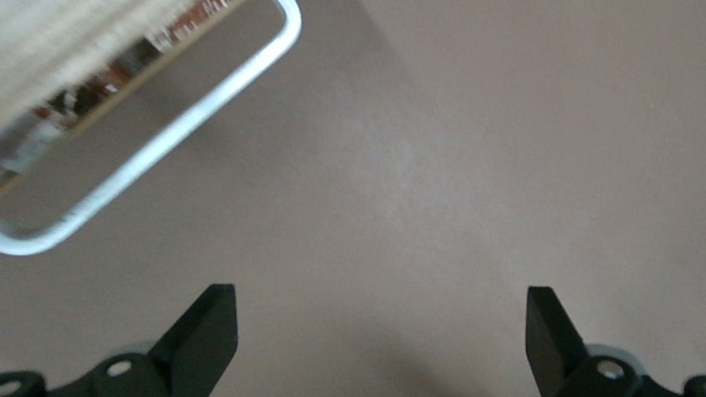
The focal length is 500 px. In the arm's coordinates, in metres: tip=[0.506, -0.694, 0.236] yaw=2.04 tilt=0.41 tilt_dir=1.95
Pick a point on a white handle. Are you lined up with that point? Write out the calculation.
White handle: at (18, 241)
Spot straight below the gripper: (276, 172)
Offset right in the picture ~ -0.126 m
Offset up in the picture ~ 0.011 m (measured parallel to the ground, though from here the point appears below the landing spot)
Picture right, in the arm's axes = (cos(yaw), sin(yaw)) = (cos(2.04), sin(2.04)) = (-0.452, 0.892)
Picture up, in the arm's axes = (-sin(yaw), cos(yaw)) = (-0.892, -0.452)
Move = offset right * picture right + offset up * picture up = -0.126 * (-0.452, 0.892) + 0.011 * (-0.892, -0.452) = (0.047, -0.117) m
Target = tip + move = (0.506, -0.694) + (0.047, -0.117) = (0.553, -0.811) m
Distance to move = sqrt(0.047**2 + (-0.117)**2) = 0.126 m
Lined up (within 0.02 m)? 0.126 >= 0.02, so no
